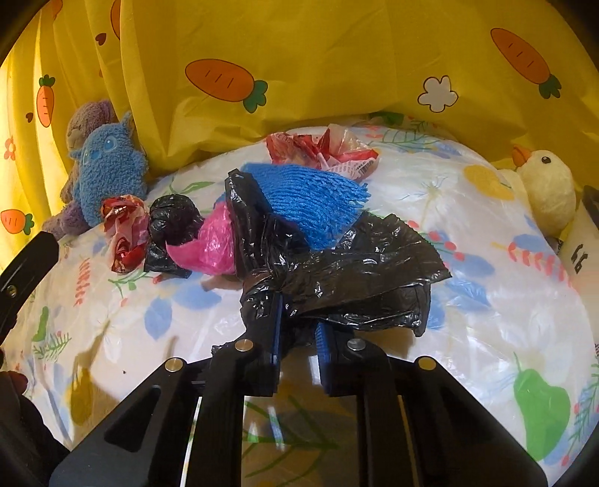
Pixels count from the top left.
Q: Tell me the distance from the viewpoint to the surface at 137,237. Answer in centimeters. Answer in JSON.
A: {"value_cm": 23.3}
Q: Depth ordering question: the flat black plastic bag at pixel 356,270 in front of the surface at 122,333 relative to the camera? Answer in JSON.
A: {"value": true}
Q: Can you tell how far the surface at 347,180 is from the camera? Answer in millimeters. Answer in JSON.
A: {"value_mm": 196}
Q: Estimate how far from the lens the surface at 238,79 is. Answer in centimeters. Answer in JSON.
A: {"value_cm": 32.1}
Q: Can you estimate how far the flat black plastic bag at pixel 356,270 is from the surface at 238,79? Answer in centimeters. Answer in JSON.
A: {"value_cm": 39.5}
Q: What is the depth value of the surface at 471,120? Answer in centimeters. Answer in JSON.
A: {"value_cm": 26.0}
